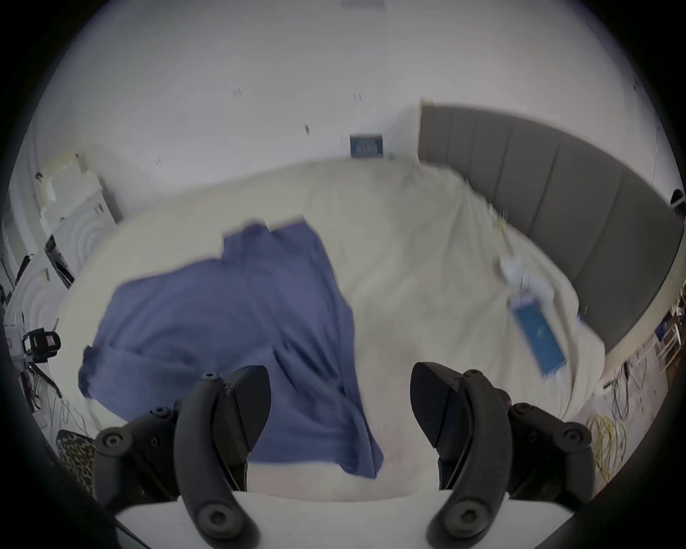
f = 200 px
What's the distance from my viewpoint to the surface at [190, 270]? 36.7cm
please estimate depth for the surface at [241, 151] 89.8cm
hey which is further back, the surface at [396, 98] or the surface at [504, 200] The surface at [396, 98]
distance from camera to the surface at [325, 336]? 27.5cm
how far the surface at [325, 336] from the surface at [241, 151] 112.7cm
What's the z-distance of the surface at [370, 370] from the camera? 23.9cm
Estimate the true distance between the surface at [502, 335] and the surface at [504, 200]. 39.0cm
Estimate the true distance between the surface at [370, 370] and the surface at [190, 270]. 41.4cm
